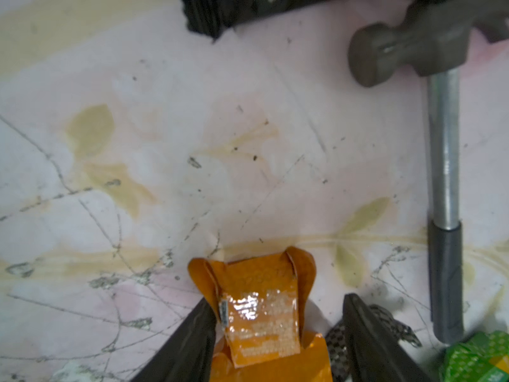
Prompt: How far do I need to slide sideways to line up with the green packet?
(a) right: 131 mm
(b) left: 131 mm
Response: a

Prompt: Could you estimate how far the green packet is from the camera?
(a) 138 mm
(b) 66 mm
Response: a

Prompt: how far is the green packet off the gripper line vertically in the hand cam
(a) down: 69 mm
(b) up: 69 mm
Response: a

